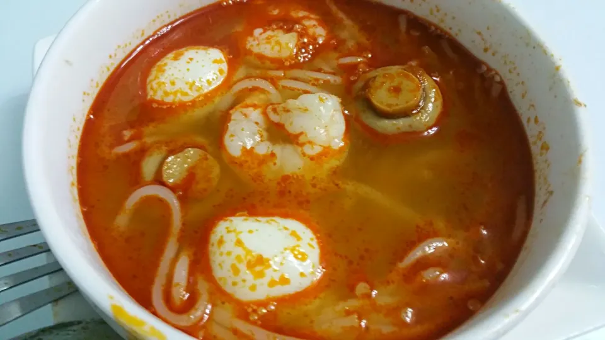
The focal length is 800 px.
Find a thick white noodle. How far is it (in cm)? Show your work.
Pixel: (167, 257)
Endpoints: (144, 187), (188, 325)
Size in pixels = √((188 − 144)² + (325 − 187)²) = 145 px
Actual size ≈ 4.4 cm
Depth = focal length × actual size ÷ size in pixels = 800 × 4.4 ÷ 145 = 24.3 cm
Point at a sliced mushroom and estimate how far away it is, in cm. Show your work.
Pixel: (397, 99)
Endpoints: (356, 96), (442, 103)
Size in pixels = √((442 − 356)² + (103 − 96)²) = 86 px
Actual size ≈ 2.9 cm
Depth = focal length × actual size ÷ size in pixels = 800 × 2.9 ÷ 86 = 27.0 cm
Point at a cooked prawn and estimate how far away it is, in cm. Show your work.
Pixel: (298, 132)
Endpoints: (224, 145), (346, 130)
Size in pixels = √((346 − 224)² + (145 − 130)²) = 123 px
Actual size ≈ 4.0 cm
Depth = focal length × actual size ÷ size in pixels = 800 × 4.0 ÷ 123 = 26.0 cm
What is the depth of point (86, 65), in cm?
26.4
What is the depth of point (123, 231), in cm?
24.7
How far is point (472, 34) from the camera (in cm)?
28.2
